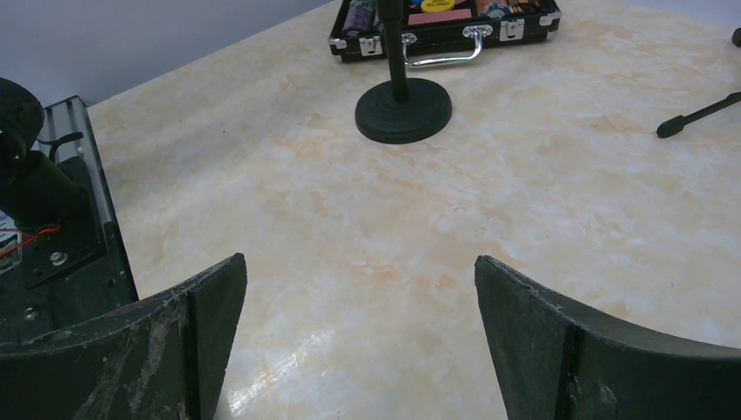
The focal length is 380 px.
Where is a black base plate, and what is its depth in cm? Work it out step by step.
Position in the image: (394, 122)
Edge pixels: (356, 117), (450, 106)
Apparent size = √((450 − 356)² + (117 − 106)²) = 95 px
True size ≈ 10.4 cm
Distance from the camera = focal length × true size / apparent size = 380 × 10.4 / 95 = 41.6 cm
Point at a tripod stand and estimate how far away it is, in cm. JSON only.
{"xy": [680, 122], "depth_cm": 33.9}
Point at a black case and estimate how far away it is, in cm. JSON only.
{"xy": [448, 37], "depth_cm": 49.0}
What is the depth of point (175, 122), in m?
0.509
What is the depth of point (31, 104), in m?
0.344
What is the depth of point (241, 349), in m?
0.276
